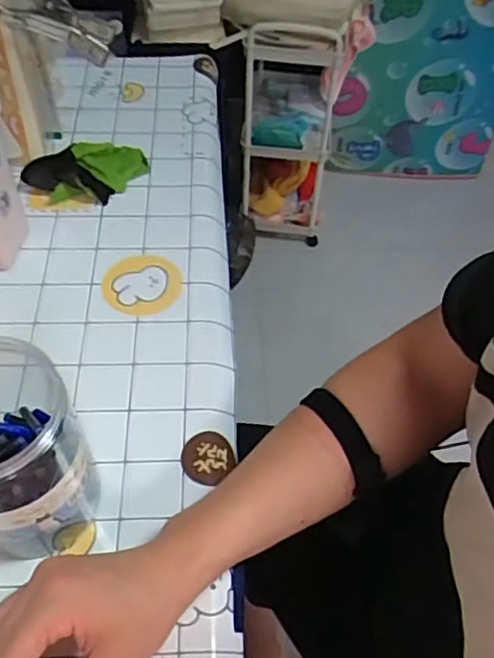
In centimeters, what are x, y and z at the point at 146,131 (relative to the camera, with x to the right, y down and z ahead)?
(-12.9, -25.1, 79.7)

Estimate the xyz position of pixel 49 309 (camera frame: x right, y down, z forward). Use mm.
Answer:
(-195, -19, 610)

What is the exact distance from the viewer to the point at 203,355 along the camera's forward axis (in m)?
0.588

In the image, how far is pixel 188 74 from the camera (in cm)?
87.8

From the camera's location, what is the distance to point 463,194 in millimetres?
1934

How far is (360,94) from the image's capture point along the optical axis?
1.749 meters

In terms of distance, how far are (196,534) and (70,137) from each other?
1.833 feet

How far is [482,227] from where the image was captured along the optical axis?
1.937 m

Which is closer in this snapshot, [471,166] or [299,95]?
[299,95]

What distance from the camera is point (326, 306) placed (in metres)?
1.864

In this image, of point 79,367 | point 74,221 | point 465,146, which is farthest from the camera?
point 465,146

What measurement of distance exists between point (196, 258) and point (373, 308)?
1.320 metres

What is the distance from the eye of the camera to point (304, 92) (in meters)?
1.726

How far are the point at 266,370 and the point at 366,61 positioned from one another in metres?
0.891

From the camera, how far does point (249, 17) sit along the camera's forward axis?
51.82 inches

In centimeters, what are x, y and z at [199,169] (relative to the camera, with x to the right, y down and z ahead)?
(-5.8, -19.2, 75.1)

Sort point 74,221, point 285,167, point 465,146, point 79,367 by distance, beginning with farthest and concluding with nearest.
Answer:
point 465,146
point 285,167
point 74,221
point 79,367

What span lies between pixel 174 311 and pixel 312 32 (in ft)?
3.161

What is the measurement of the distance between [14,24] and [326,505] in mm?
524

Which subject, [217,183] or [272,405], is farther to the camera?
[272,405]

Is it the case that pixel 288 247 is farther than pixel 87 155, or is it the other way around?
pixel 288 247

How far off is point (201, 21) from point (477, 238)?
1078mm

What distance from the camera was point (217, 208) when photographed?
28.52 inches
